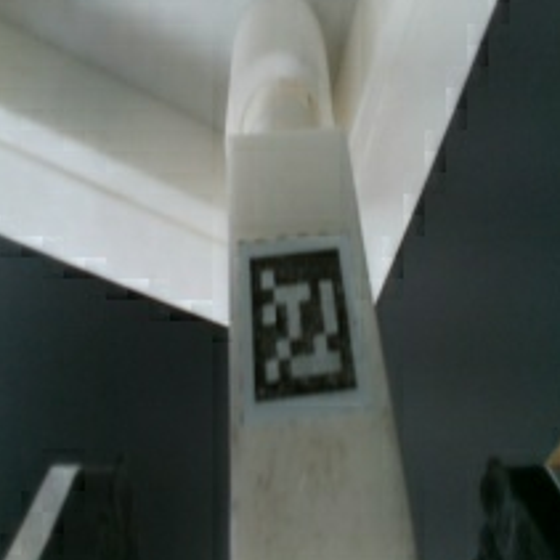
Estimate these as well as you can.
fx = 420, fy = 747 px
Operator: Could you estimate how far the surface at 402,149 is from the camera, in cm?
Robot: 13 cm
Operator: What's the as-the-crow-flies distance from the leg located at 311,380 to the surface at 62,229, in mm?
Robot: 99 mm
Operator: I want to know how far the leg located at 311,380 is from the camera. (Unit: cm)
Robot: 8 cm
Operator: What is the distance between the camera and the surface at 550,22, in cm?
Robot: 14 cm
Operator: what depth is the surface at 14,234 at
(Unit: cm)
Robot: 14 cm
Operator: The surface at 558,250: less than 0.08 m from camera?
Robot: nope
